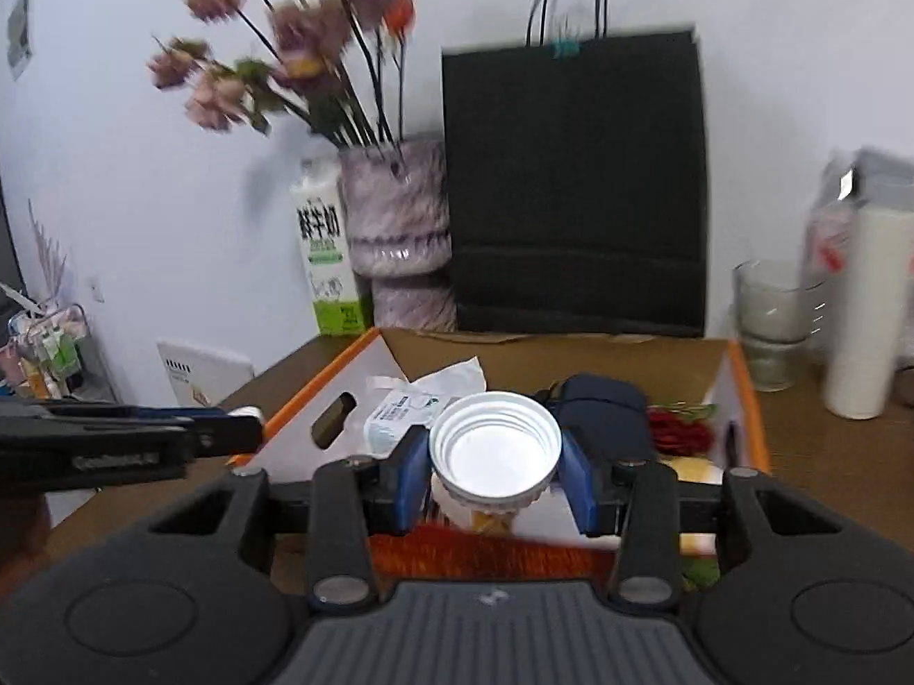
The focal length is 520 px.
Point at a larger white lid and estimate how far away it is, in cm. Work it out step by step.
Position in the image: (495, 447)
Opposite edges: (492, 391), (501, 516)
Size in pixels = √((501 − 492)² + (516 − 391)²) = 125 px
Physical size ≈ 3.3 cm
Depth = focal length × physical size / size in pixels = 520 × 3.3 / 125 = 13.7 cm
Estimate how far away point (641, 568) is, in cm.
6.1
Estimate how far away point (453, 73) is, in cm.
46.0
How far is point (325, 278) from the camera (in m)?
0.631
